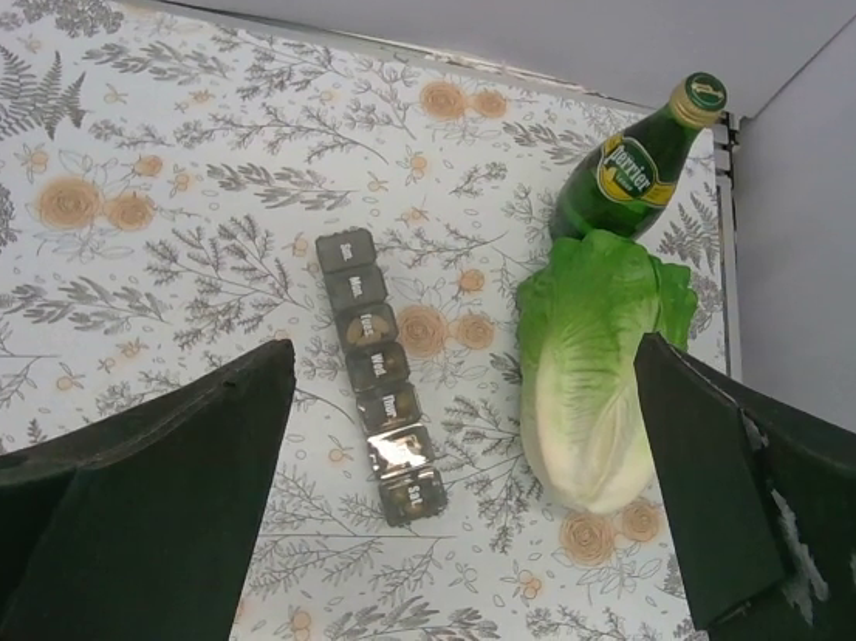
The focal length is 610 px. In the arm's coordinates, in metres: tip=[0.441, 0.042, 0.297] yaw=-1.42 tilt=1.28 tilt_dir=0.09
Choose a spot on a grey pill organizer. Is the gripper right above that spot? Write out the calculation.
Grey pill organizer: pixel (400, 448)
Where the gripper would land: (389, 464)
Offset right in the image ~ 0.006 m
Offset up in the image ~ 0.010 m
Image right, in the arm's axes = (cos(yaw), sin(yaw)) = (cos(-1.42), sin(-1.42)) = (0.150, -0.989)
Image up, in the arm's axes = (-sin(yaw), cos(yaw)) = (0.989, 0.150)
Move = offset right * image right + offset up * image up = 0.006 * (0.150, -0.989) + 0.010 * (0.989, 0.150) = (0.011, -0.004) m
Goal = tip + move = (0.441, 0.042) + (0.011, -0.004) = (0.452, 0.038) m
Distance to move = sqrt(0.011**2 + (-0.004)**2) = 0.012 m
Lined up (within 0.02 m)? 0.012 < 0.02, so yes
